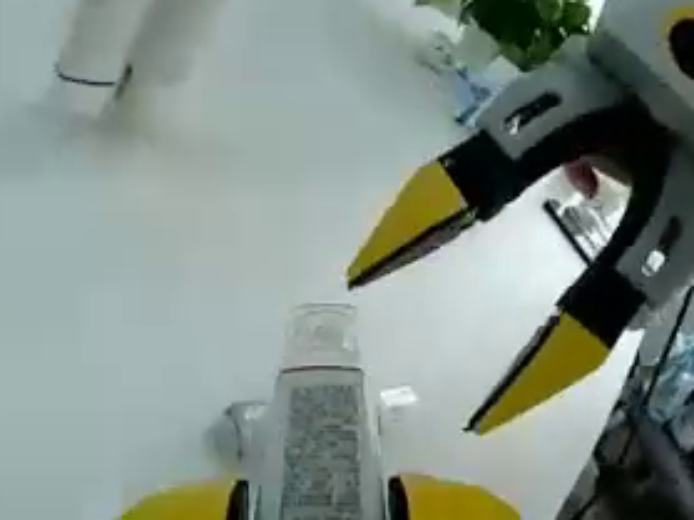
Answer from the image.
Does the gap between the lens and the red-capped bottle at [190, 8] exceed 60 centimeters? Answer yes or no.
No
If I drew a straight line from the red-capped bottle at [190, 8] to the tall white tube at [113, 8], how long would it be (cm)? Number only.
5.2
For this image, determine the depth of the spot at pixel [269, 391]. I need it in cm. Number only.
26.9
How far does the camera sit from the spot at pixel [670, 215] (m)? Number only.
0.164
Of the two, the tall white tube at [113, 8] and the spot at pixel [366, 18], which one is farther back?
spot at pixel [366, 18]
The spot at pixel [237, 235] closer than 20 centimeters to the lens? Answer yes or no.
No
